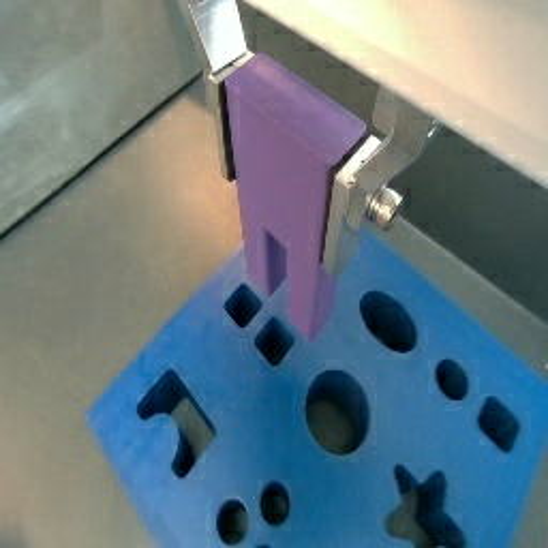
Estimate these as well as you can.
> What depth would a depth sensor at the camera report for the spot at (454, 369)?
23.5 centimeters
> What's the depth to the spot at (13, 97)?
35.3 centimeters
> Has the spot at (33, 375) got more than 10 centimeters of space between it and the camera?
yes
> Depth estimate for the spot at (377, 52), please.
7.5 centimeters
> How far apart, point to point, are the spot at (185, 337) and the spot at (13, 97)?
29.5 centimeters
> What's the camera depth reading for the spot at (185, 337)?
24.3 centimeters
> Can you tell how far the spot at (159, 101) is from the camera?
42.8 centimeters
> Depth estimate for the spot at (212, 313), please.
25.0 centimeters
